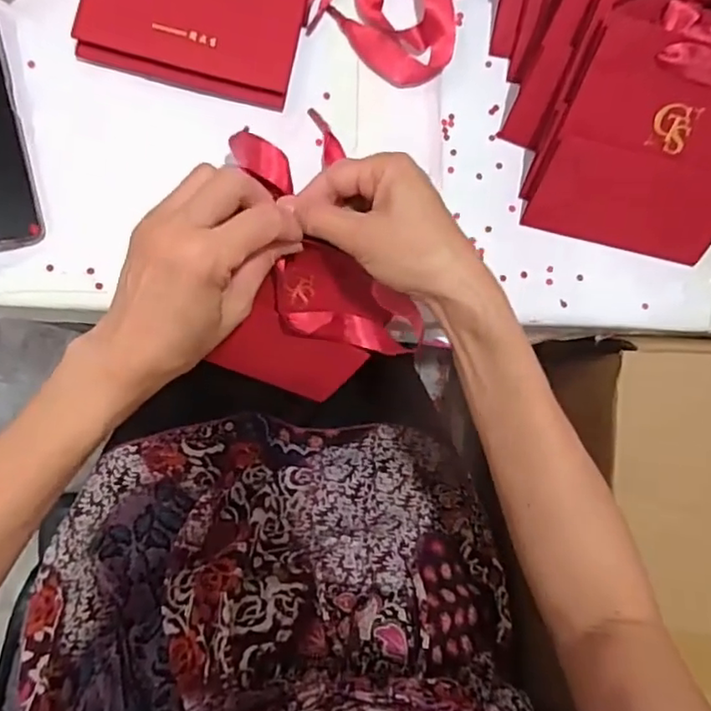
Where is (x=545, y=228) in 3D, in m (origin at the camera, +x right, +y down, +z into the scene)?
(0.140, -0.093, 0.443)

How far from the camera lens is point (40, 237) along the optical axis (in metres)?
0.395

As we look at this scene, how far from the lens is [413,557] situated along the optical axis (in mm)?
486

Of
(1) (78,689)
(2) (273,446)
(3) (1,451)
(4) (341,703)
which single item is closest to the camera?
(3) (1,451)

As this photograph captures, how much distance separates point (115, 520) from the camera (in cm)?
47.5

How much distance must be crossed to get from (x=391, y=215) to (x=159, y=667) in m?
0.328

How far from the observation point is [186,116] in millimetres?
411

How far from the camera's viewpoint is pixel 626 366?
44.4 centimetres

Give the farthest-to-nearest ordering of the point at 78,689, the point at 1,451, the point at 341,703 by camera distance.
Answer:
the point at 78,689 → the point at 341,703 → the point at 1,451

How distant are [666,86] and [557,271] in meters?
0.135

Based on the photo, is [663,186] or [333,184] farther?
[663,186]

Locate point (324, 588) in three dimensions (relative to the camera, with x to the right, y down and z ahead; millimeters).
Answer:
(-22, 166, 430)

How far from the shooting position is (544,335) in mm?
512

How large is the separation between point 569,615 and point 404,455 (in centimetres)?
23.4

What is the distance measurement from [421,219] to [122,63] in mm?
238

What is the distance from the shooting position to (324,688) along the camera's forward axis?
34.2 centimetres

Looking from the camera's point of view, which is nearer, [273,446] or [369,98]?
[369,98]

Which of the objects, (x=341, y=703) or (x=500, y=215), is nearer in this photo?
(x=341, y=703)

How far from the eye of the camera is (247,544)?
17.73 inches

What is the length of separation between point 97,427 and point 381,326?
0.195 meters

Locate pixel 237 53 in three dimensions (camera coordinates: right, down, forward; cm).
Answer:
(-8.0, -20.5, 40.7)

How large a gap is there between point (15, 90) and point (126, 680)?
395mm

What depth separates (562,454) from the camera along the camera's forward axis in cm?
34.4
